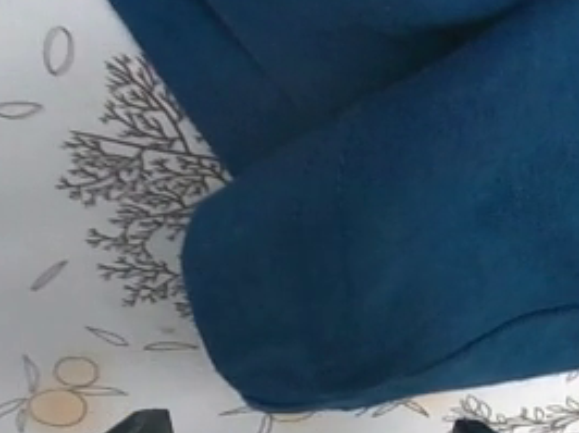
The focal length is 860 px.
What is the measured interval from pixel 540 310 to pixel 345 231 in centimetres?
4.0

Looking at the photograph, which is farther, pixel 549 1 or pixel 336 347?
pixel 336 347

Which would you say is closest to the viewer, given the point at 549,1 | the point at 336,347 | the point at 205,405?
the point at 549,1

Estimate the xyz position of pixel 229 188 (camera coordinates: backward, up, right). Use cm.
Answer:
(-14.3, 0.4, -1.0)

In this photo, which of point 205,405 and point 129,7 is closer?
point 129,7

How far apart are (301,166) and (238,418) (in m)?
0.07

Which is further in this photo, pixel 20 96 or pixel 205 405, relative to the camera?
pixel 205 405

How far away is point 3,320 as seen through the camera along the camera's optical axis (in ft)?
0.52

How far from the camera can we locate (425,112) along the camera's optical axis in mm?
130

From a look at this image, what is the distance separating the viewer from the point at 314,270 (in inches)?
5.43

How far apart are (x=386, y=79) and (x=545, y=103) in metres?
0.02

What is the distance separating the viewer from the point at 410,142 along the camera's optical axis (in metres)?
0.13

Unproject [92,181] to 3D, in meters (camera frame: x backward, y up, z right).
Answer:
(-0.144, 0.005, -0.033)

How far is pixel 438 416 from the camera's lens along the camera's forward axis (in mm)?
178

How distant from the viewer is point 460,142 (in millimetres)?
132

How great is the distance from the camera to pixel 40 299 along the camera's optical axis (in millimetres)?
157

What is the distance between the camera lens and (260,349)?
0.478ft

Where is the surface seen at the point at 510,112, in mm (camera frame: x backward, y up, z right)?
(-130, 15, 33)

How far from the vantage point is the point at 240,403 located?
0.17 m

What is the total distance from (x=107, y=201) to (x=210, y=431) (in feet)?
0.19

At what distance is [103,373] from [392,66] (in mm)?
82

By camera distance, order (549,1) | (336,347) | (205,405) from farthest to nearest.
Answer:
(205,405) > (336,347) > (549,1)
